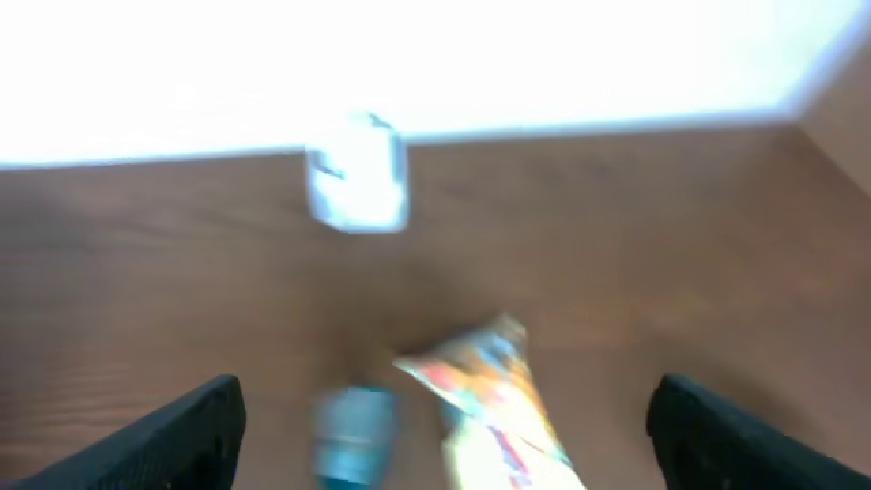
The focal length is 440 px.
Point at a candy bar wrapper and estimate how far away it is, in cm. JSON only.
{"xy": [504, 449], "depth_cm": 38.1}
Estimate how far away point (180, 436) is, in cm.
7.5
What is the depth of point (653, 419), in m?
0.091
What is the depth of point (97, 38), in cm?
43.8
